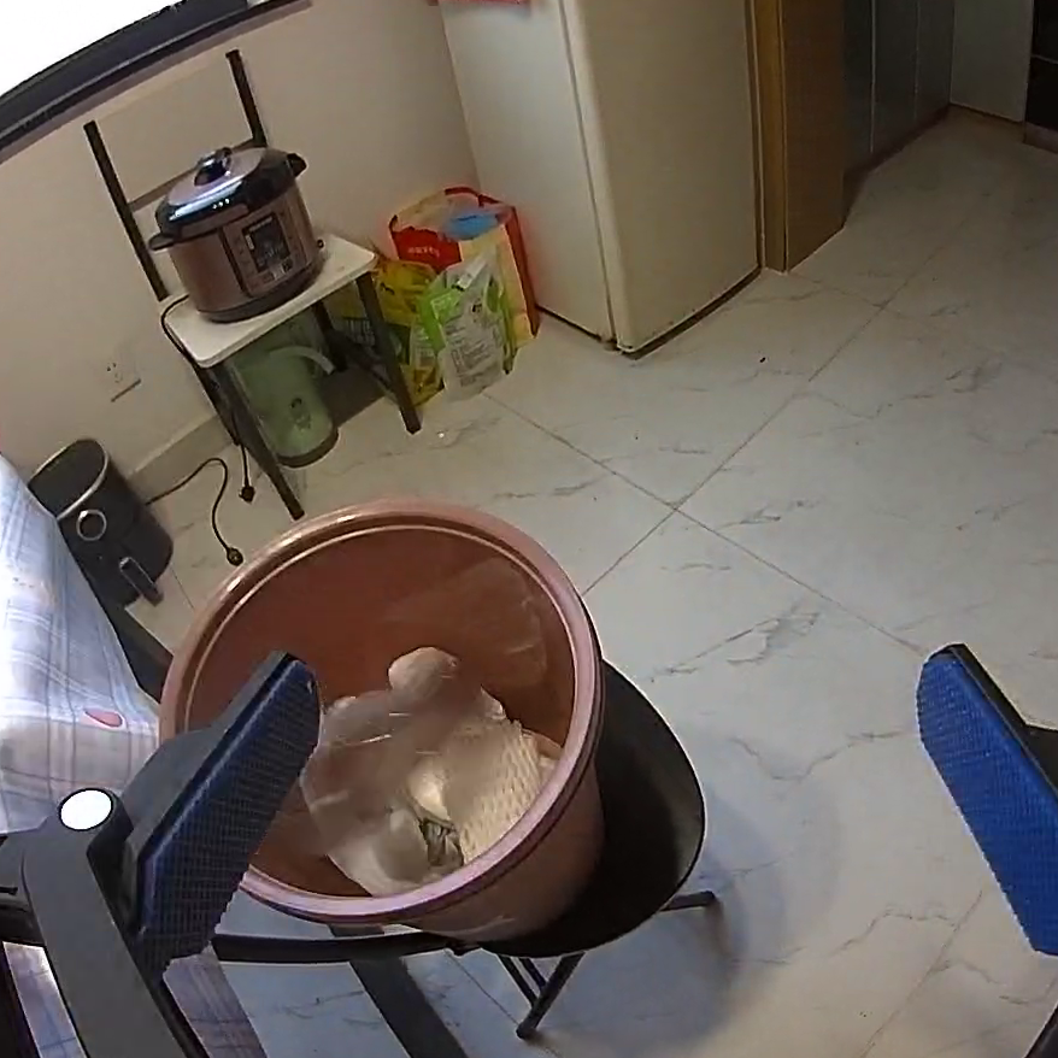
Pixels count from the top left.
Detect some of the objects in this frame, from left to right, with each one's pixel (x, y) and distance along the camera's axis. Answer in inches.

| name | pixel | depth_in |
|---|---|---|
| black trash can | [122, 547] | 49.6 |
| electric pressure cooker | [237, 231] | 43.2 |
| red shopping bag | [419, 234] | 64.8 |
| black chair | [651, 794] | 21.3 |

